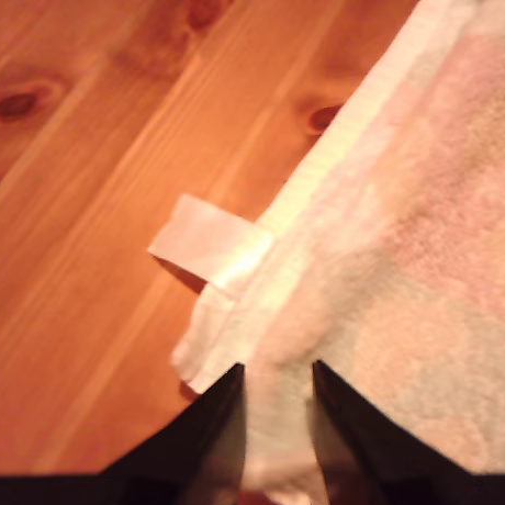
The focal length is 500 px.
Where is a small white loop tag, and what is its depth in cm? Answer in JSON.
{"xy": [205, 240], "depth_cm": 19.7}
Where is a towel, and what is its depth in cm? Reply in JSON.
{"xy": [433, 264], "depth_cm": 17.4}
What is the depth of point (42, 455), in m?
0.18
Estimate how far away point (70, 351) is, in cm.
19.3
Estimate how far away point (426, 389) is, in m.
0.16
